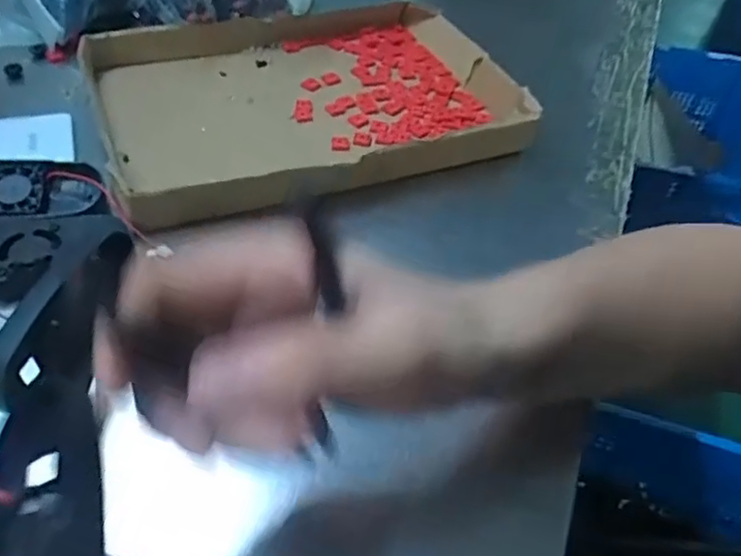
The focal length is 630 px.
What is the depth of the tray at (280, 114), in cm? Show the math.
Edges: (109, 175), (533, 94)
Physical size ≈ 34.4 cm
Apparent size = √((533 − 109)² + (175 − 94)²) = 432 px
Distance from the camera = focal length × physical size / apparent size = 630 × 34.4 / 432 = 50.2 cm
